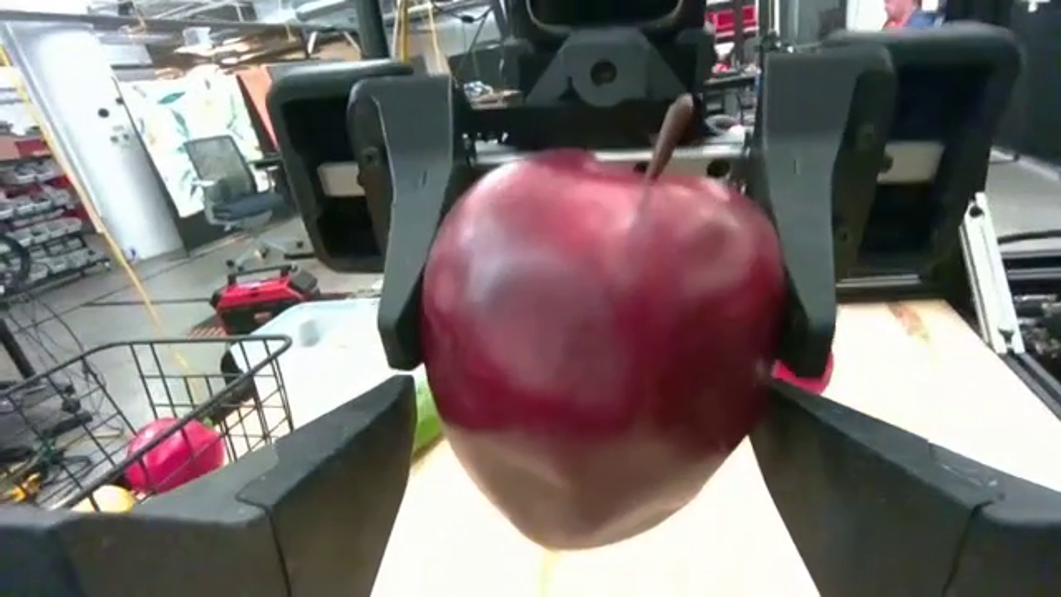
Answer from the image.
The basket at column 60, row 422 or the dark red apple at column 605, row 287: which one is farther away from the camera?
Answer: The basket
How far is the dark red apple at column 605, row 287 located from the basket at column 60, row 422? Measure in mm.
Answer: Approximately 3384 millimetres
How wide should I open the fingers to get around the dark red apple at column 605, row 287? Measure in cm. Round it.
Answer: Approximately 6 centimetres
